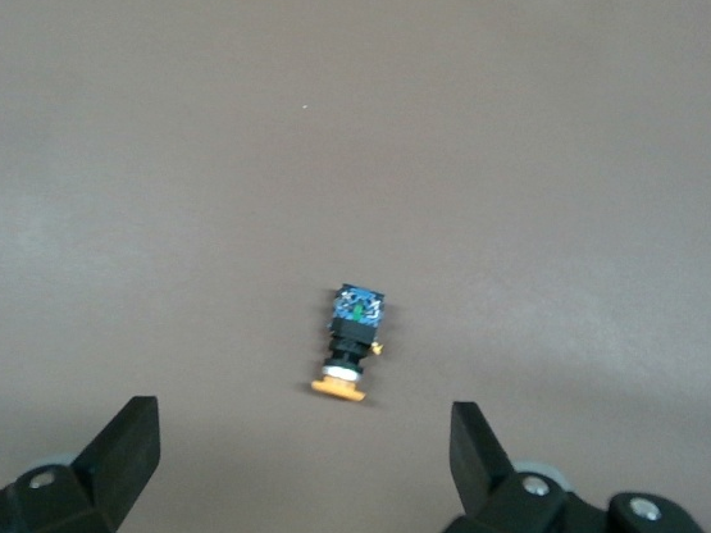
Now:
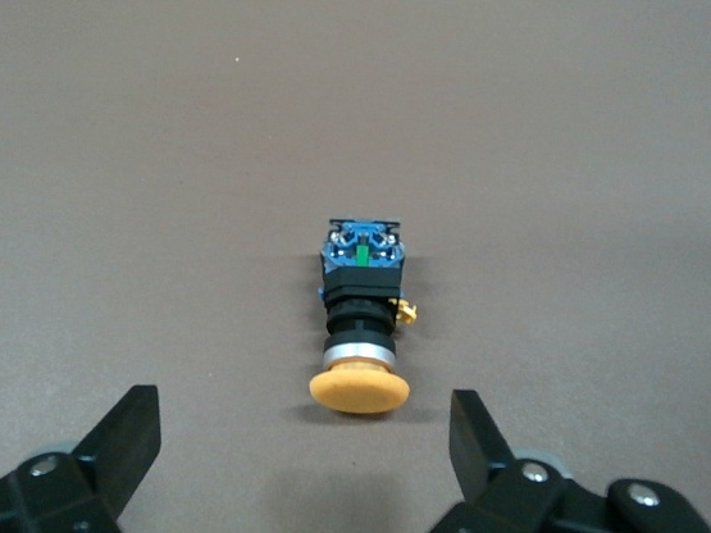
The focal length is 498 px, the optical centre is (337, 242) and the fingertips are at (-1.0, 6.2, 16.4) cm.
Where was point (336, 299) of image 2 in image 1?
[336, 335]
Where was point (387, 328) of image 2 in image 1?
[362, 358]
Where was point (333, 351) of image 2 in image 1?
[327, 369]
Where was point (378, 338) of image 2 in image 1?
[354, 367]
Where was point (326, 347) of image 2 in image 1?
[324, 364]
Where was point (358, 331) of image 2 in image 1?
[344, 360]
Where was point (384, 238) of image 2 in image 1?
[373, 303]
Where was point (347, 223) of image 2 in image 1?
[353, 288]
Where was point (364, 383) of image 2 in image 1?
[340, 394]
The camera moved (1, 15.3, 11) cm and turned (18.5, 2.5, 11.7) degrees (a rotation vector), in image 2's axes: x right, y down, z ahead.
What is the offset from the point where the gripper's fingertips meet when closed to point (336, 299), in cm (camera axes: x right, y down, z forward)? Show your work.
Same point in image 1: (336, 335)
Lens distortion: small
Corrected for the turn = (336, 335) rotated by (-18.5, -2.5, -11.7) degrees = (352, 518)
Parallax in y = 518 - 299 = 219 px
Pixels from centre = 518 - 242 = 276 px
Depth = (focal length * move down - pixels from centre * move ahead) / parallax = (498 * 15.3 - 276 * 11) / 219 = (7619.4 - 3036) / 219 = 4583.4 / 219 = 20.9 cm
Right of the camera = (x - centre x) * depth / focal length = (336 - 337) * 20.9 / 498 = 0.0 cm
Down from the camera = (y - centre y) * depth / focal length = (299 - 242) * 20.9 / 498 = 2.4 cm
From the fingertips = (right, down, depth) - fingertips = (0.0, 2.4, 20.9) - (-1.0, 6.2, 16.4) = (1.0, -3.8, 4.5) cm
Between the fingers? no
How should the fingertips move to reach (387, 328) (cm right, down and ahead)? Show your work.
Same point in image 1: (362, 358)
Lens distortion: small
Corrected for the turn = (362, 358) rotated by (-18.5, -2.5, -11.7) degrees = (386, 540)
Parallax in y = 540 - 328 = 212 px
Pixels from centre = 540 - 242 = 298 px
Depth = (focal length * move down - pixels from centre * move ahead) / parallax = (498 * 15.3 - 298 * 11) / 212 = (7619.4 - 3278) / 212 = 4341.4 / 212 = 20.5 cm
Right of the camera = (x - centre x) * depth / focal length = (387 - 337) * 20.5 / 498 = 2.1 cm
Down from the camera = (y - centre y) * depth / focal length = (328 - 242) * 20.5 / 498 = 3.5 cm
From the fingertips = (right, down, depth) - fingertips = (2.1, 3.5, 20.5) - (-1.0, 6.2, 16.4) = (3.1, -2.7, 4.1) cm
Between the fingers? no
